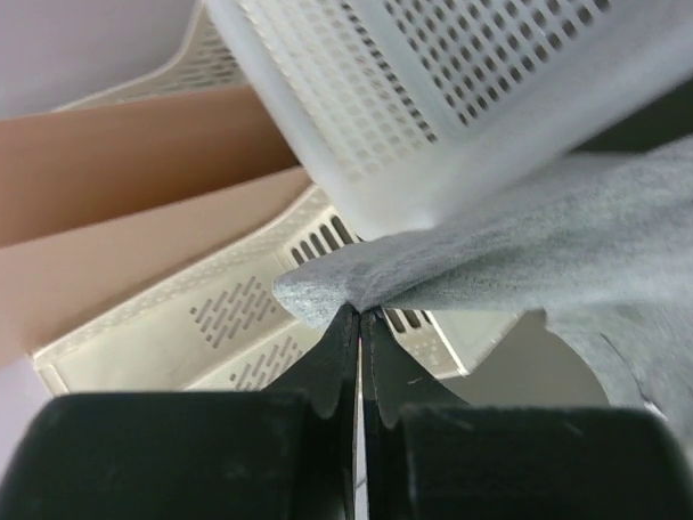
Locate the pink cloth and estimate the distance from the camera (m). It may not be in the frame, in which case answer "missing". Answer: missing
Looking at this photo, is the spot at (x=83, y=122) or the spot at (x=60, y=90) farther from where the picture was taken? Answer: The spot at (x=60, y=90)
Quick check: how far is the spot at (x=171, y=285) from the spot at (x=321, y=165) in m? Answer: Roughly 0.193 meters
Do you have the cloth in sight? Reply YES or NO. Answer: YES
